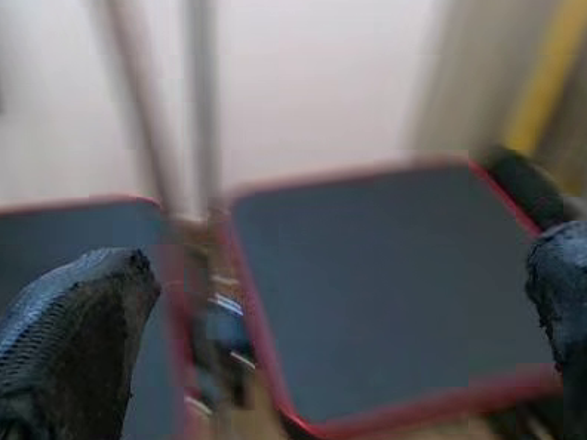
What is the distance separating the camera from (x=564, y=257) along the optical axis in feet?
0.294

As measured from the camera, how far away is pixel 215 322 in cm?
54.0

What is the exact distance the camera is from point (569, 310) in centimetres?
8.9

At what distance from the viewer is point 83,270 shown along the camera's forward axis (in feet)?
0.283

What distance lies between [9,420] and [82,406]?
0.015 m

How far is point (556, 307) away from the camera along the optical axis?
3.65 inches

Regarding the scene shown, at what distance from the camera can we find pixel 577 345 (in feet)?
0.287

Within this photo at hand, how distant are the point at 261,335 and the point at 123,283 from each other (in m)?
0.402

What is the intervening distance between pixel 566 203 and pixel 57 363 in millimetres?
650

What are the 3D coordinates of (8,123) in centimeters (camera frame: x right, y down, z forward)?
(-43.9, -14.8, 91.2)

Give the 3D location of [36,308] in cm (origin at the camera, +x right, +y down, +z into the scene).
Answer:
(-3.2, 1.1, 7.4)

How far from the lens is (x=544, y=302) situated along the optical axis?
0.320ft

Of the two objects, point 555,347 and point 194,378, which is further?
point 194,378

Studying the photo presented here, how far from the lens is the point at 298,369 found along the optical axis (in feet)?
1.540

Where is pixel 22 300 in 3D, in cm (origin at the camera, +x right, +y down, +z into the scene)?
(-3.5, 1.0, 7.7)

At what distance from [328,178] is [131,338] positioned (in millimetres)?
590

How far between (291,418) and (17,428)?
39.2cm

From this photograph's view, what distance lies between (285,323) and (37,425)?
445 millimetres

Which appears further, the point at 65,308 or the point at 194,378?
the point at 194,378

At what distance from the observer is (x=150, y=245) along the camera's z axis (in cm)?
59.1
